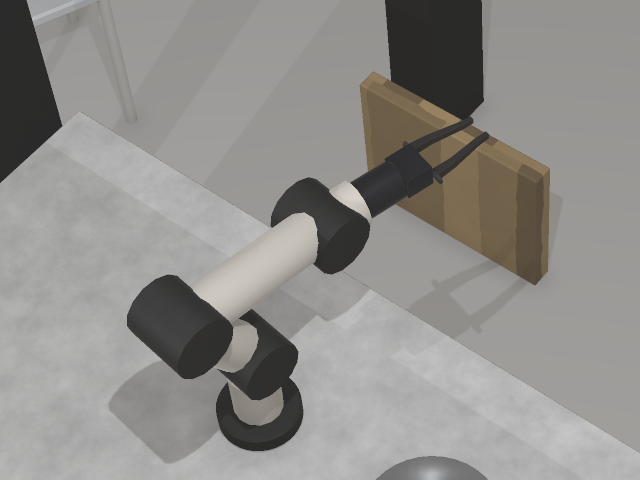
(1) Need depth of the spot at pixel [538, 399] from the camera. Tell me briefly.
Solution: Seen from the camera, the spot at pixel [538, 399] lies at a depth of 316 centimeters.
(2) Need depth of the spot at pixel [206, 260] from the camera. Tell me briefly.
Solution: Seen from the camera, the spot at pixel [206, 260] lies at a depth of 338 centimeters.
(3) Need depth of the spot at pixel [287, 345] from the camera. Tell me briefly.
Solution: Seen from the camera, the spot at pixel [287, 345] lies at a depth of 299 centimeters.
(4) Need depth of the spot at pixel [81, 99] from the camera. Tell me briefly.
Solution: Seen from the camera, the spot at pixel [81, 99] lies at a depth of 479 centimeters.
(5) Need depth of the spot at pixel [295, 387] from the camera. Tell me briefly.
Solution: Seen from the camera, the spot at pixel [295, 387] lies at a depth of 317 centimeters.
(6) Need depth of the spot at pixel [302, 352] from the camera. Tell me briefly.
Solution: Seen from the camera, the spot at pixel [302, 352] lies at a depth of 325 centimeters.
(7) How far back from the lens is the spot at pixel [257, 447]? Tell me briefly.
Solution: Along the camera's viewing axis, the spot at pixel [257, 447] is 313 centimeters out.
